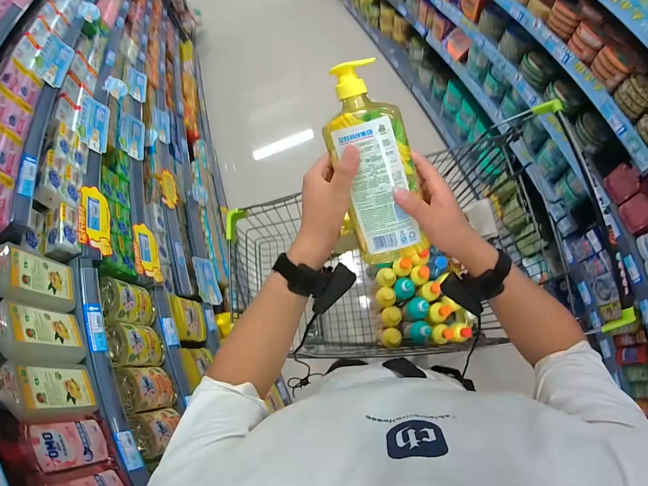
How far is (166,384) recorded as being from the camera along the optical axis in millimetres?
715

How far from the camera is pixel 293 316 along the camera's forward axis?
405 mm

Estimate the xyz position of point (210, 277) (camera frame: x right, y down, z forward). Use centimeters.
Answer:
(-45.3, 14.0, 126.5)

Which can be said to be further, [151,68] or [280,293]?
[151,68]

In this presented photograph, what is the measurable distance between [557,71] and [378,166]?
98.7 centimetres

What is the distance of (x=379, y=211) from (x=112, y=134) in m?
0.97

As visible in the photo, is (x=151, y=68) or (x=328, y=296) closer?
(x=328, y=296)

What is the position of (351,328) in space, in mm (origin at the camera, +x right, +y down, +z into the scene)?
(147, 475, 1800)

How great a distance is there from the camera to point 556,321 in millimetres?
343

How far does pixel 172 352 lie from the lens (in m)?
0.81

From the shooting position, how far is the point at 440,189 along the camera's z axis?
37.9cm

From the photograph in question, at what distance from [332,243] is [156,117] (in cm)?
126.0

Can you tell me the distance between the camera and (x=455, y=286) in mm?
425

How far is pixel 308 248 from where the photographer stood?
38.9 cm

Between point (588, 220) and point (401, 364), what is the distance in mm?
968

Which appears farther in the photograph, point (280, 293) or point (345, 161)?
point (280, 293)

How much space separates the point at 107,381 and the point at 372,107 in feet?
2.19

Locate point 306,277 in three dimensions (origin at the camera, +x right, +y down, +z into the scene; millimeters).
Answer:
(-21, 42, 398)

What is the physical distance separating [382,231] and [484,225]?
0.55 meters

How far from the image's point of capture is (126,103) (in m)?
0.99

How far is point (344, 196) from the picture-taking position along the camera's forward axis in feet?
1.20
